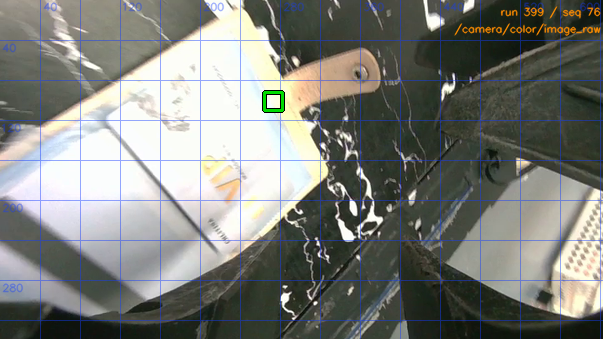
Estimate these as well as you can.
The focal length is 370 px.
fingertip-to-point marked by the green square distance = 8.4 cm
